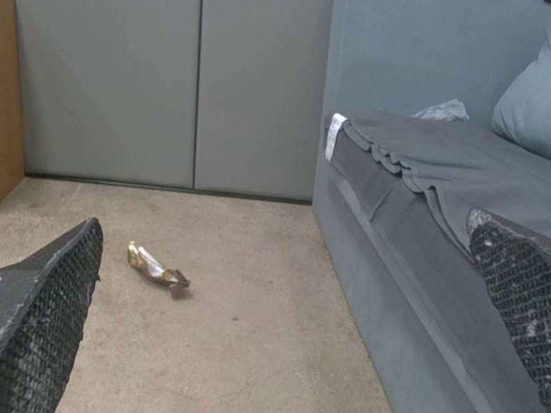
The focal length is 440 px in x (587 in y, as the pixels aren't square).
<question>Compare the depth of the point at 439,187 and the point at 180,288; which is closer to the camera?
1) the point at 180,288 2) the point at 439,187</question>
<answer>2)</answer>
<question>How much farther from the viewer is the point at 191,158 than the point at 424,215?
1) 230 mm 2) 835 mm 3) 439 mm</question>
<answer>2)</answer>
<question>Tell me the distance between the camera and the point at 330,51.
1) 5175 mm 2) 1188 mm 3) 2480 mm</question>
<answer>2)</answer>
